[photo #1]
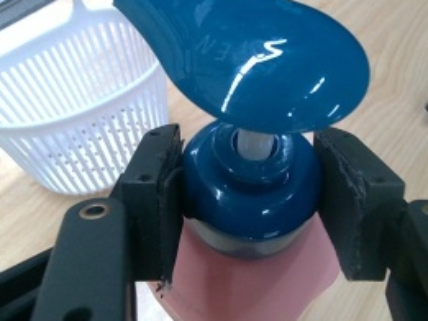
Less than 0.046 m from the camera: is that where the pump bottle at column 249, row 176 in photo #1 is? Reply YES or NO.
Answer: NO
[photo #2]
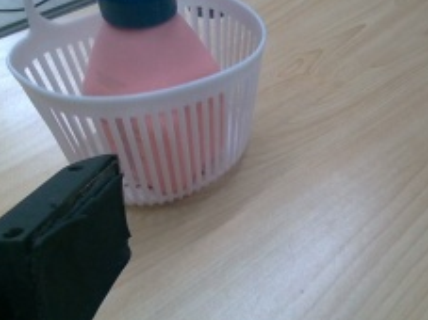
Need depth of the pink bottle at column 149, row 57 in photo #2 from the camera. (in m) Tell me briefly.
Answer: Around 0.21 m.
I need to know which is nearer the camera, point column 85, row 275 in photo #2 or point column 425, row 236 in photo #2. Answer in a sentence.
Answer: Point column 85, row 275 in photo #2 sits closer.
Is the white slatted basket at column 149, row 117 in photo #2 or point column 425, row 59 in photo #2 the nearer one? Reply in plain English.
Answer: Should be the white slatted basket at column 149, row 117 in photo #2.
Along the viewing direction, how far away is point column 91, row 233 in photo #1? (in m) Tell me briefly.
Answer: About 0.07 m from the camera.
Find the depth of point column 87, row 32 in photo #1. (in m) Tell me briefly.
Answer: Around 0.28 m.
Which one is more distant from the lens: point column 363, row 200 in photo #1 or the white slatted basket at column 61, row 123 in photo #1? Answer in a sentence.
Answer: The white slatted basket at column 61, row 123 in photo #1, it's more distant.
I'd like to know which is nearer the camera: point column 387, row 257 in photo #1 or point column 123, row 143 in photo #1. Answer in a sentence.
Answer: It's point column 387, row 257 in photo #1.
